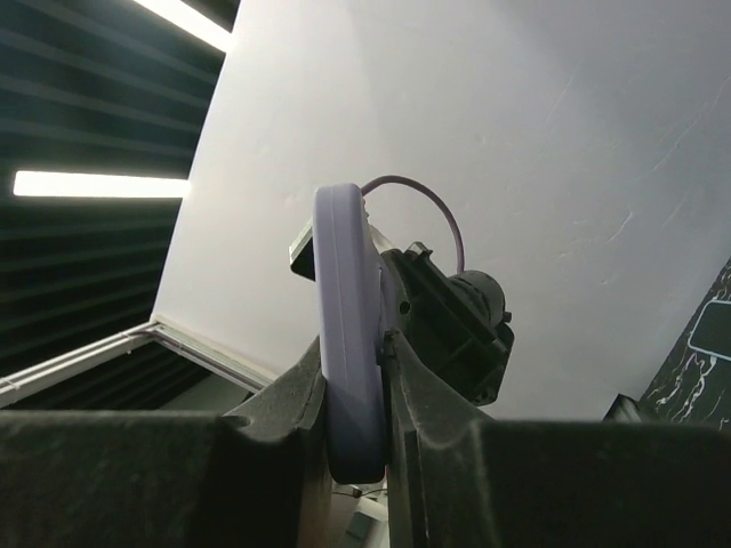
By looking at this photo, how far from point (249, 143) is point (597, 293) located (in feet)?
2.328

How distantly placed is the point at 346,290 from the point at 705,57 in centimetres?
83.9

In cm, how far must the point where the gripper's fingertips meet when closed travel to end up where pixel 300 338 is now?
80.4

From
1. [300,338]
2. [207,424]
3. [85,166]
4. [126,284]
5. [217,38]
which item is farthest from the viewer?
[126,284]

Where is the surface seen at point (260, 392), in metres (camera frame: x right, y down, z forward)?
(-0.021, 0.023, 0.091)

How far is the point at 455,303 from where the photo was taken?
0.926 ft

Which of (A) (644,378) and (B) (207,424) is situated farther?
(A) (644,378)

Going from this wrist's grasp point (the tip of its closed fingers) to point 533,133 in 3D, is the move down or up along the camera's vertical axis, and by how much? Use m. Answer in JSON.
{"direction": "up", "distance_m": 0.265}

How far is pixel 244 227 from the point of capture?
92.5 cm

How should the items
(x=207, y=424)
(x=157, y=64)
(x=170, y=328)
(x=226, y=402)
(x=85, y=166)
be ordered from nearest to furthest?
(x=207, y=424), (x=170, y=328), (x=85, y=166), (x=157, y=64), (x=226, y=402)

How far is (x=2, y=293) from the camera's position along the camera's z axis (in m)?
2.021

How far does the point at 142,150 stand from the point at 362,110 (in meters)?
2.082

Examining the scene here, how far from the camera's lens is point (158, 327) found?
99.3cm

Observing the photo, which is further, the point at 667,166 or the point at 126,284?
the point at 126,284

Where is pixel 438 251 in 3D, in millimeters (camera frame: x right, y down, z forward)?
(132, -49, 826)

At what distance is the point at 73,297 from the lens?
7.980 feet

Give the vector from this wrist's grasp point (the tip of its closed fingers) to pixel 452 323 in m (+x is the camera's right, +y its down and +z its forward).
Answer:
(0.054, 0.007, 0.121)

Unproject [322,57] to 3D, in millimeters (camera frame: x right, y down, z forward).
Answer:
(-80, -409, 824)

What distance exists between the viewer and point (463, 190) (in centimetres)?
79.8

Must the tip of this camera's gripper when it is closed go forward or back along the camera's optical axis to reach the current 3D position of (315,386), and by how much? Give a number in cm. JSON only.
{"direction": "back", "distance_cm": 5.4}

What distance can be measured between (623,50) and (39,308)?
8.616ft

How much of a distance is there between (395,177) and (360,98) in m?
0.160

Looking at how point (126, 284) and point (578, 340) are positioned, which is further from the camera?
point (126, 284)

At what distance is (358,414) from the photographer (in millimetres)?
97

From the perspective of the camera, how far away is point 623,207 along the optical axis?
0.734 meters

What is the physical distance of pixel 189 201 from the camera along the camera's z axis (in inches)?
37.49

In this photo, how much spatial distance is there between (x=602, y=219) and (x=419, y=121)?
0.355 metres
